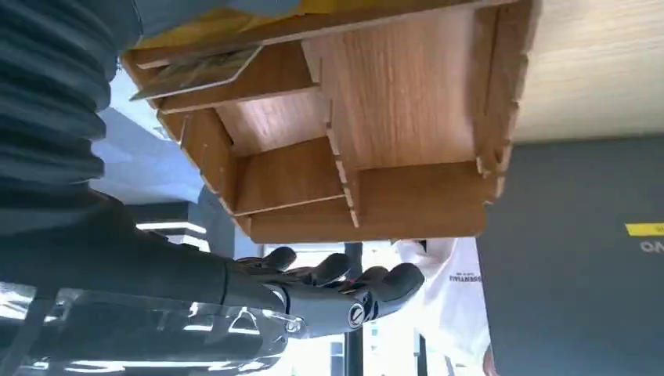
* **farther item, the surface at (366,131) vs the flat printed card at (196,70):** The surface at (366,131)
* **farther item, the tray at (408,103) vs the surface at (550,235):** The surface at (550,235)
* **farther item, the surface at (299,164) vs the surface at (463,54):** The surface at (299,164)
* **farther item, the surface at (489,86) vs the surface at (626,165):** The surface at (626,165)
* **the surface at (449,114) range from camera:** 23.9 cm
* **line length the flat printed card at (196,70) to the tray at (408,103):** 13.9 cm
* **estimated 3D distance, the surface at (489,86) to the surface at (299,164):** 14.3 cm
